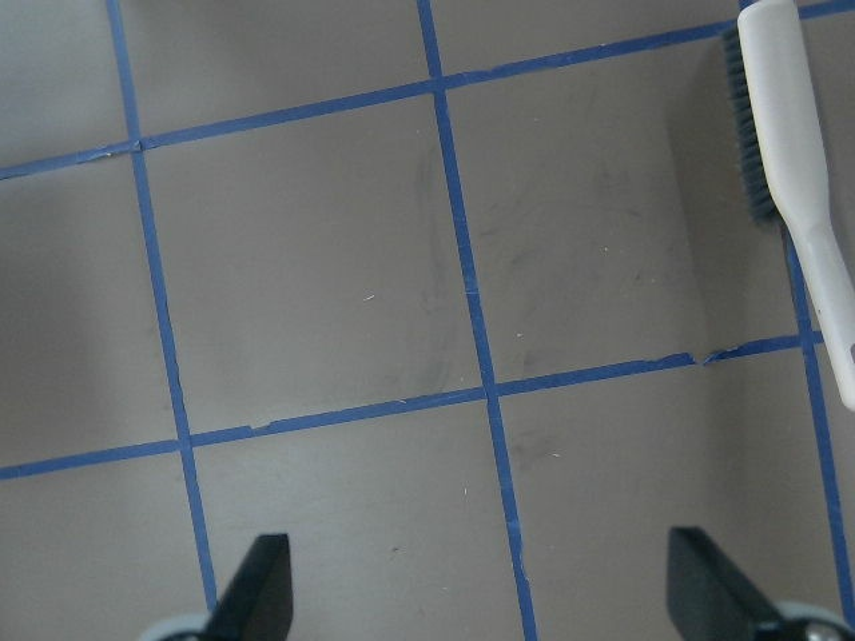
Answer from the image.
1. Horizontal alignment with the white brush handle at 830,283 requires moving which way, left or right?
right
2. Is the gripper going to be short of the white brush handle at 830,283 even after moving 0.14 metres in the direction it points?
yes
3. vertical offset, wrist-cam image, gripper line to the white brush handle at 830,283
0.058 metres up
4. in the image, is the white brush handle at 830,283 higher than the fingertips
yes
